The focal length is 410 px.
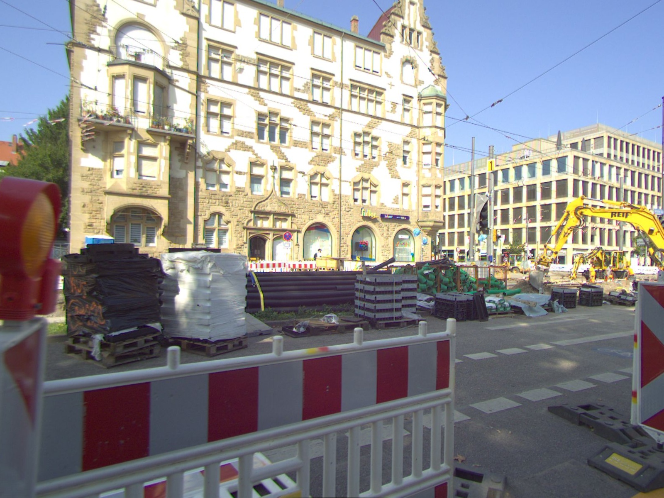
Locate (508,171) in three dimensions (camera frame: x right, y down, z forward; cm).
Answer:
(3333, -1412, 7683)

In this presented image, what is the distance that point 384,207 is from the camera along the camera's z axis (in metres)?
34.4

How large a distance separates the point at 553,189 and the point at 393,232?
156ft

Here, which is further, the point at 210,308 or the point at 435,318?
the point at 435,318

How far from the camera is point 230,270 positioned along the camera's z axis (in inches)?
236

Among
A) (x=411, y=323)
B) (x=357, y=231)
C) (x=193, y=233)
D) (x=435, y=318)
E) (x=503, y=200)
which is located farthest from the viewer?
(x=503, y=200)

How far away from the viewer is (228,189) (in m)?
27.8

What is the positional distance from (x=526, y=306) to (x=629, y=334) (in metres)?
7.74

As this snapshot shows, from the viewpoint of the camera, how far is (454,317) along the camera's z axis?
346 inches

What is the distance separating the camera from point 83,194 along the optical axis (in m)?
23.4

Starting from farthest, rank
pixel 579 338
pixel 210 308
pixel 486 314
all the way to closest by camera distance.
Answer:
pixel 486 314, pixel 579 338, pixel 210 308

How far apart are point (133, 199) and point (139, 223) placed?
184cm

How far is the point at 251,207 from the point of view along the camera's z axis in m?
28.6

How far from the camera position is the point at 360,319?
7.56 metres

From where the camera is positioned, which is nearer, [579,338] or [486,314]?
[579,338]

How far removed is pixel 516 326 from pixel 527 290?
359 cm

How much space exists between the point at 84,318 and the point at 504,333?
658 cm

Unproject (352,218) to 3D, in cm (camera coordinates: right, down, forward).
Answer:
(166, -240, 3282)

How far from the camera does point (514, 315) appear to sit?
925cm

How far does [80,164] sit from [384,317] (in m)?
22.5

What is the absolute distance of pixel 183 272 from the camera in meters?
5.77

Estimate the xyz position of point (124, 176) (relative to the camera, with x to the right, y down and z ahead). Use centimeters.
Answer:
(-1183, -396, 2353)

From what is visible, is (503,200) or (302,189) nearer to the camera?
(302,189)
